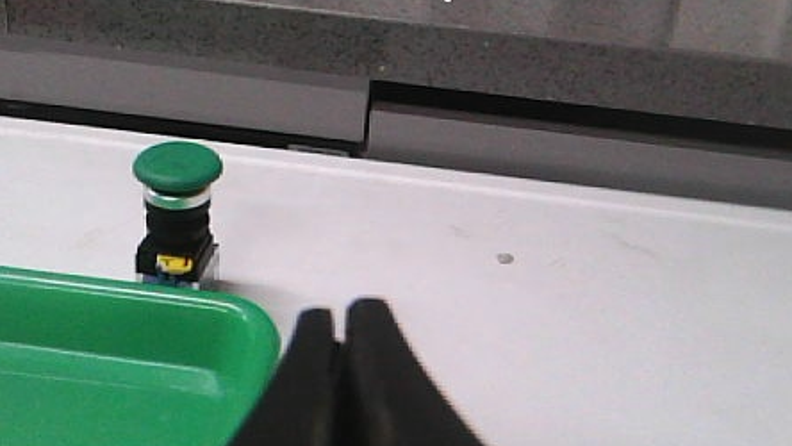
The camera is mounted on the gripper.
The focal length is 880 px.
Would the green button at column 175, row 211 remain out ahead of the end effector after it moves 0.39 m forward?
Options: No | Yes
No

I need to center on the green button at column 175, row 211. Shift left or right?
Options: right | left
left

